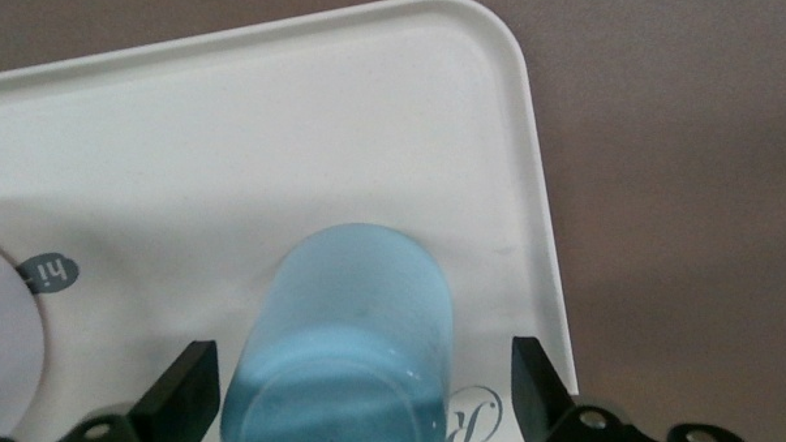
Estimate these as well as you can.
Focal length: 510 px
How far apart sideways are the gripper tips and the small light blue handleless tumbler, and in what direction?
Left by 0.3 centimeters.
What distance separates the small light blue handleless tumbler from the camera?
11.4 centimeters.
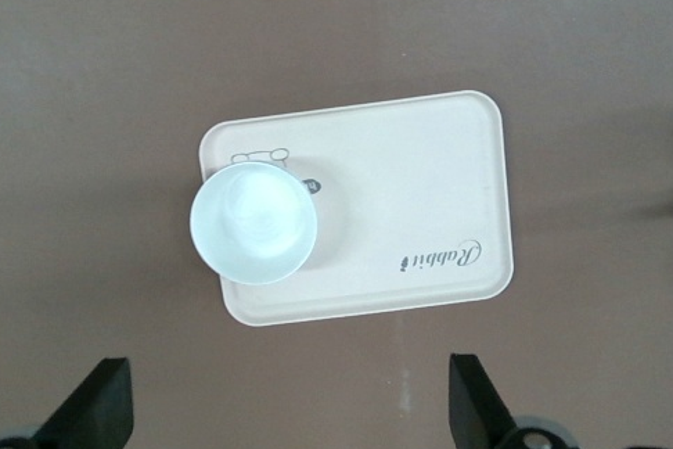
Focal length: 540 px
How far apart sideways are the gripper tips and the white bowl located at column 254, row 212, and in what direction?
Left by 6.4 centimeters.
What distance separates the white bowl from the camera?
54.2 centimeters.
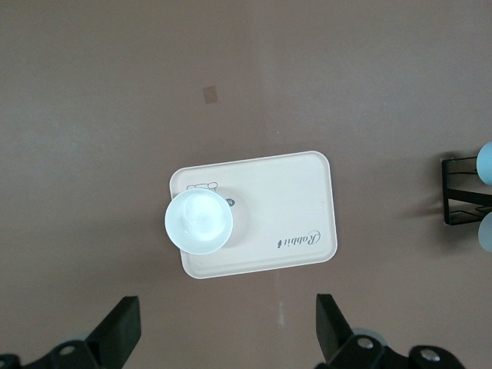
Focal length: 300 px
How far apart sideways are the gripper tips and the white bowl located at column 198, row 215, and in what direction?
Left by 8.4 centimeters.
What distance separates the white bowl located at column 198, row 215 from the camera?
56.1 centimeters.
